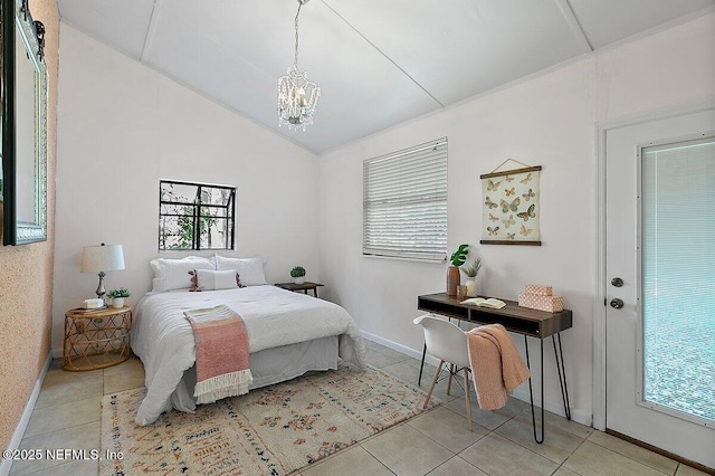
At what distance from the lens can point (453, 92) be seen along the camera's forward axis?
321cm

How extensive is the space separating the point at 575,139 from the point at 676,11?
828mm

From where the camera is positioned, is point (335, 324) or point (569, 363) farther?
point (335, 324)

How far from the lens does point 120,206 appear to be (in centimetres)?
393

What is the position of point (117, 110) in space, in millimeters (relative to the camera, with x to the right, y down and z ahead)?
(-2687, -1434, 3910)

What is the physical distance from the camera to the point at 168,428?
2.31m

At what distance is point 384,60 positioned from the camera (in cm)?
304

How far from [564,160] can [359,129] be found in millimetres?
2406

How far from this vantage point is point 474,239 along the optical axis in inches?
126

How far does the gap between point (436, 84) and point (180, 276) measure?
11.3ft

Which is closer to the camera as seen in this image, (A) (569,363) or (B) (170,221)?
(A) (569,363)

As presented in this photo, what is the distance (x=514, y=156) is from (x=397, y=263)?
5.57 feet

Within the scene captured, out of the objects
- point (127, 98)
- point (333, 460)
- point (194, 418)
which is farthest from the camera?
point (127, 98)

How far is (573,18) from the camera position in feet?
7.23

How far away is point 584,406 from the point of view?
2.46 metres

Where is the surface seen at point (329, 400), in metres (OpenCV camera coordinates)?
(-0.22, 1.28, 2.75)

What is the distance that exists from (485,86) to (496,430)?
8.89ft

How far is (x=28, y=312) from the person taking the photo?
2.28 m

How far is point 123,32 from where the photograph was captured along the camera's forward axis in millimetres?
3582

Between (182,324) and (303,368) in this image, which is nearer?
(182,324)

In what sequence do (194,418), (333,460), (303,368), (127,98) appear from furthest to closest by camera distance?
1. (127,98)
2. (303,368)
3. (194,418)
4. (333,460)

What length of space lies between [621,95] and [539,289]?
1.42 meters

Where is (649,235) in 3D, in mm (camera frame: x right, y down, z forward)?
(1855, -18, 2215)
